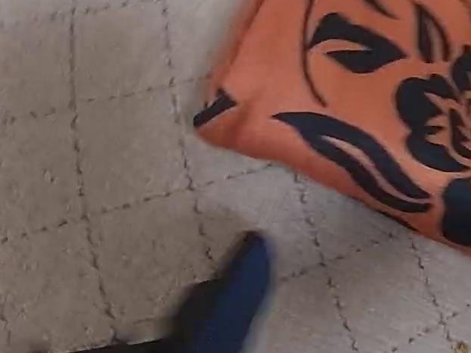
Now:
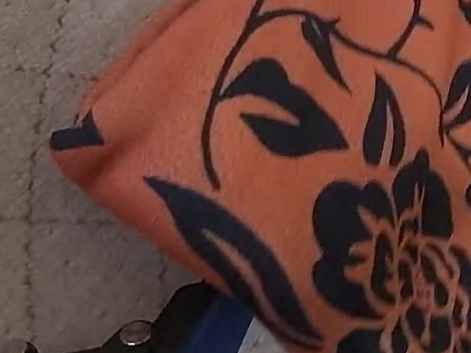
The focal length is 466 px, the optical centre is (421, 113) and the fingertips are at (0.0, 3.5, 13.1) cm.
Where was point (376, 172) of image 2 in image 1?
[434, 67]
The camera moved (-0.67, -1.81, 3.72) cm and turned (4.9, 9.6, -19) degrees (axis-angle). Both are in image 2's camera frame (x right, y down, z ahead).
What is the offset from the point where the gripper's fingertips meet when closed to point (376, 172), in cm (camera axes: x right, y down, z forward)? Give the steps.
Same point in image 1: (434, 67)
Lens distortion: small
With the camera's turn undone = (434, 67) rotated by (-4.9, -9.6, 19) degrees = (365, 100)
Disparity in y = 100 - 172 = -72 px
Pixels from centre = 100 - 113 = -13 px
Depth = (focal length * move down - pixels from centre * move ahead) / disparity = (466 * (-1.81) - (-13) * 3.72) / (-72) = (-843.46 - (-48.36)) / (-72) = -795.1 / (-72) = 11.0 cm
Right of the camera = (x - centre x) * depth / focal length = (376 - 421) * 11.0 / 466 = -1.1 cm
Down from the camera = (y - centre y) * depth / focal length = (172 - 113) * 11.0 / 466 = 1.4 cm
Offset = (right, down, depth) - fingertips = (-1.1, 1.4, 11.0) - (0.0, 3.5, 13.1) = (-1.1, -2.1, -2.1) cm
Between the fingers? no
